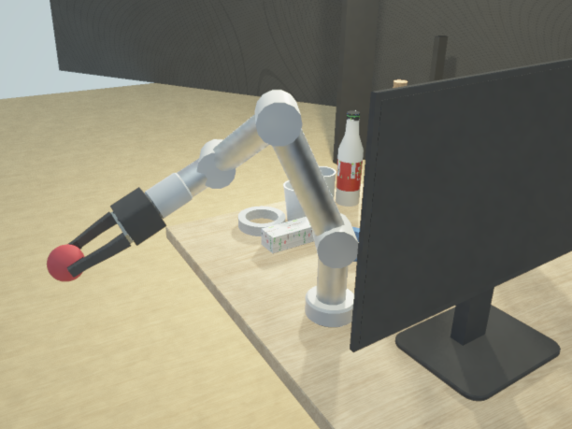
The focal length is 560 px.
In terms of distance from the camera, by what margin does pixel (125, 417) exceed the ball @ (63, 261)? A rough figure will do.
29 in
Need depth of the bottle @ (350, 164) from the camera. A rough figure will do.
54 in
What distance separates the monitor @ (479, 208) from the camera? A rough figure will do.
31 in
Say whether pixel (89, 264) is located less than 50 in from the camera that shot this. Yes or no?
yes
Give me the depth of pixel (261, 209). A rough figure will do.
52 in
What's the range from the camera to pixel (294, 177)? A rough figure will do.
34 in
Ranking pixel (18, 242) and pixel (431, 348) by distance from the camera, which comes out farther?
pixel (18, 242)
